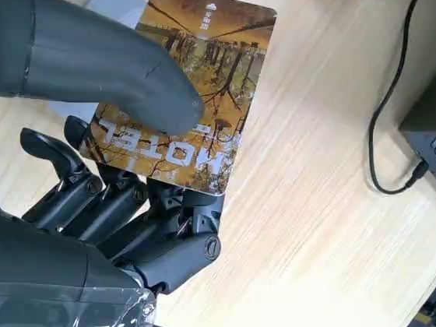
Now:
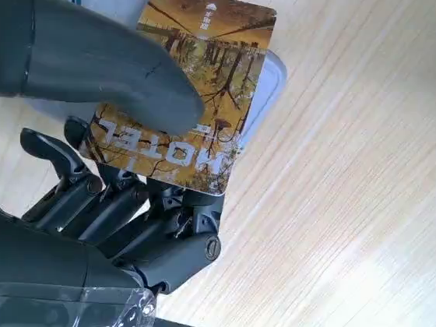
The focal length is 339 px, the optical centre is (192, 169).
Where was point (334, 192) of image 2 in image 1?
[286, 201]
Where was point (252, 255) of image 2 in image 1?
[219, 259]
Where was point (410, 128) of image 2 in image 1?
[341, 149]
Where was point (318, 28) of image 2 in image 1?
[271, 66]
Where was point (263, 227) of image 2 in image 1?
[229, 231]
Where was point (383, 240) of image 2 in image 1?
[326, 248]
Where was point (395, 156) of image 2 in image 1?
[331, 172]
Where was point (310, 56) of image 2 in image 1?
[265, 87]
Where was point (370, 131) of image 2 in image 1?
[311, 149]
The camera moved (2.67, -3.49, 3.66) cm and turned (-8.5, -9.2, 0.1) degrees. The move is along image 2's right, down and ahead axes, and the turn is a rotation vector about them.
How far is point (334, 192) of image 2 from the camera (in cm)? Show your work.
Match in image 1: (286, 201)
Lens distortion: small
With the camera's turn undone = (286, 201) rotated by (8.5, 9.2, -0.1) degrees = (348, 151)
Disparity in y = 151 − 192 = -41 px
Pixels from centre = 151 − 169 = -18 px
Depth = (focal length × move down − pixels from centre × move ahead) ÷ disparity = (339 × (-3.49) − (-18) × 3.66) ÷ (-41) = (-1183.11 − (-65.88)) ÷ (-41) = -1117.23 ÷ (-41) = 27.2 cm
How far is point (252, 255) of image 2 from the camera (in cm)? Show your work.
Match in image 1: (219, 259)
Lens distortion: small
With the camera's turn undone = (219, 259) rotated by (8.5, 9.2, -0.1) degrees = (274, 208)
Disparity in y = 208 − 255 = -47 px
Pixels from centre = 208 − 169 = 39 px
Depth = (focal length × move down − pixels from centre × move ahead) ÷ disparity = (339 × (-3.49) − 39 × 3.66) ÷ (-47) = (-1183.11 − 142.74) ÷ (-47) = -1325.85 ÷ (-47) = 28.2 cm
